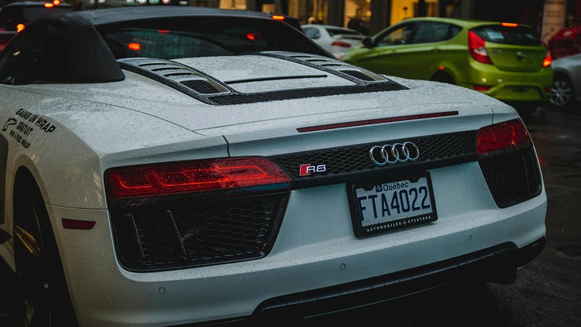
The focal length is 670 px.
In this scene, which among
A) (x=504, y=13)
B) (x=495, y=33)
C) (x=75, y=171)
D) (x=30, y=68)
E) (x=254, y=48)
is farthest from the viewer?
(x=504, y=13)

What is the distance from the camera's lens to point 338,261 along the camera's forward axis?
2246 millimetres

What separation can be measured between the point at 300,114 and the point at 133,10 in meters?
1.85

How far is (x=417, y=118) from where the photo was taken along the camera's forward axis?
96.9 inches

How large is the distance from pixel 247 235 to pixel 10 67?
2.26m

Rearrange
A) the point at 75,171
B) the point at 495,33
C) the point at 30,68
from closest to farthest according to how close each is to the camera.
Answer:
the point at 75,171
the point at 30,68
the point at 495,33

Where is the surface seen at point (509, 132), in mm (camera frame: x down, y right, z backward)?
(-130, 904, -2775)

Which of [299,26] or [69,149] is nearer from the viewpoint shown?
[69,149]

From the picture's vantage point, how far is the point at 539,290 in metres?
3.55

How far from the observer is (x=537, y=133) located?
9.22 m

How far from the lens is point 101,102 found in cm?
261

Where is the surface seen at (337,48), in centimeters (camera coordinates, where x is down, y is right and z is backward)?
(-293, 119, -1706)

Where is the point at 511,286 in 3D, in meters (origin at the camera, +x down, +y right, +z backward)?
(0.66, 1.19, -3.60)

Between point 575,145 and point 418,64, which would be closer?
point 575,145

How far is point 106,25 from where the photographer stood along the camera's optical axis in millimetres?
3459

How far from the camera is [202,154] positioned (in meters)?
2.14

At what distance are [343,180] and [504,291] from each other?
167cm

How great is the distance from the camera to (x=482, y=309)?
328 centimetres

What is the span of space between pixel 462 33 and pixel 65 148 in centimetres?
869

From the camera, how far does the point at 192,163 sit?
6.98 ft

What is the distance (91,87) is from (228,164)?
1.06m

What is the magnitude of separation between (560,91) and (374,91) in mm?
10276

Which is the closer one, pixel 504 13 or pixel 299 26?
pixel 299 26
